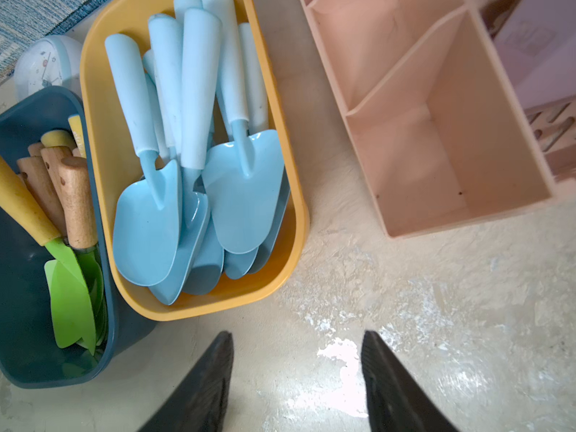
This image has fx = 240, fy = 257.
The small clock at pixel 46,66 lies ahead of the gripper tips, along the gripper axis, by 10.3 inches.
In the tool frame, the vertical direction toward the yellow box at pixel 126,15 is up.
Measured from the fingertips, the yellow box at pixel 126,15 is 11.0 inches away.
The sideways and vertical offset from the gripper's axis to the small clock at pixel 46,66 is 11.6 inches to the left and 4.1 inches up.
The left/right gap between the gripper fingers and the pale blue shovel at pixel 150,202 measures 4.9 inches to the left.
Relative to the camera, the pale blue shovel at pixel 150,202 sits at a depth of 8.1 inches.
